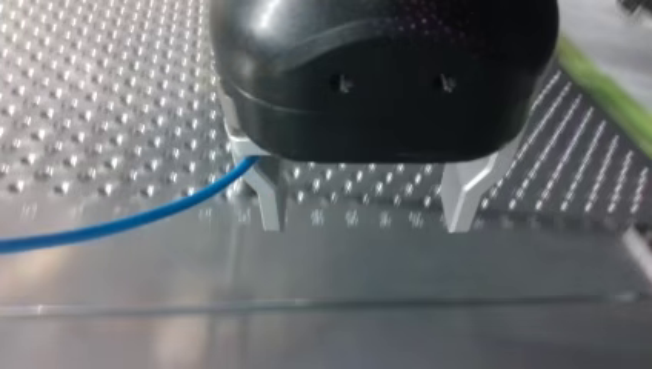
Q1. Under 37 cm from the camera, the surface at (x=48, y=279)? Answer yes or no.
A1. yes

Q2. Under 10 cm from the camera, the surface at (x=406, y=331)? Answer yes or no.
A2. no

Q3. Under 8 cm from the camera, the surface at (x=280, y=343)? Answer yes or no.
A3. no

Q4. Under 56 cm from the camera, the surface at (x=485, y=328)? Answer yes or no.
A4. yes

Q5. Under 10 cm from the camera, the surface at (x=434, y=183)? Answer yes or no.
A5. no

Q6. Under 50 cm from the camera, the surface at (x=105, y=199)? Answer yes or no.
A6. yes

